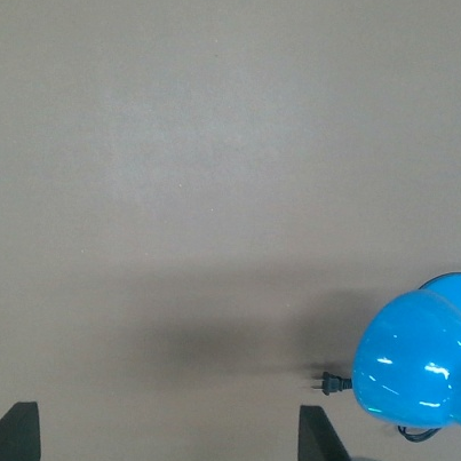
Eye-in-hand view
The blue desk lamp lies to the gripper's right.
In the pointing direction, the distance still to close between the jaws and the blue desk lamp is 156 millimetres.
